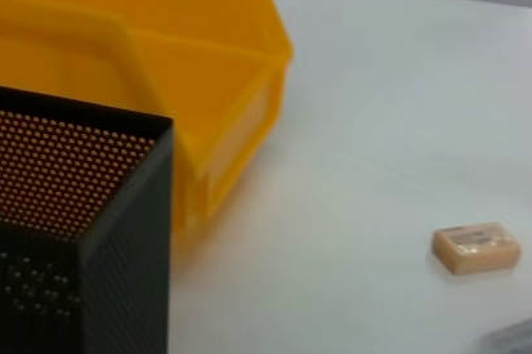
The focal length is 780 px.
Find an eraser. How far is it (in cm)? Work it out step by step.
Pixel: (477, 247)
Edge pixels: (473, 224), (479, 271)
Apparent span = √((479 − 473)² + (271 − 224)²) = 47 px
Actual span ≈ 2.3 cm
Distance = focal length × actual span ÷ apparent span = 780 × 2.3 ÷ 47 = 38.2 cm
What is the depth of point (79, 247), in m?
0.194
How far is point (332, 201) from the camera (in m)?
0.411
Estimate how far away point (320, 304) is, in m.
0.342
